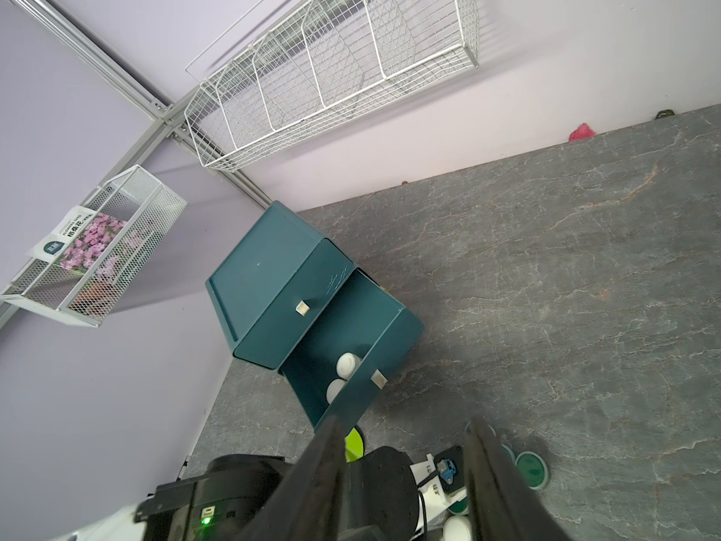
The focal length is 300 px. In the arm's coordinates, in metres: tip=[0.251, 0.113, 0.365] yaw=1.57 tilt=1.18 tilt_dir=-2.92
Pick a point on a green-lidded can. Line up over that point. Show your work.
Green-lidded can: at (532, 466)
Going straight down, the gripper lands at: (550, 494)
Error right in the picture ≈ -0.009 m
Error up in the picture ≈ 0.023 m
Picture right, in the arm's axes = (cos(yaw), sin(yaw)) = (cos(1.57), sin(1.57)) = (0.001, 1.000)
Picture up, in the arm's axes = (-sin(yaw), cos(yaw)) = (-1.000, 0.001)
Move = error right × picture right + error up × picture up = -0.009 × (0.001, 1.000) + 0.023 × (-1.000, 0.001) = (-0.023, -0.009) m
New position = tip + move = (0.251, 0.113) + (-0.023, -0.009) = (0.228, 0.104) m
Length of the move = √((-0.023)² + (-0.009)²) = 0.025 m
Lined up already (within 0.02 m)? 0.025 ≥ 0.02, so no
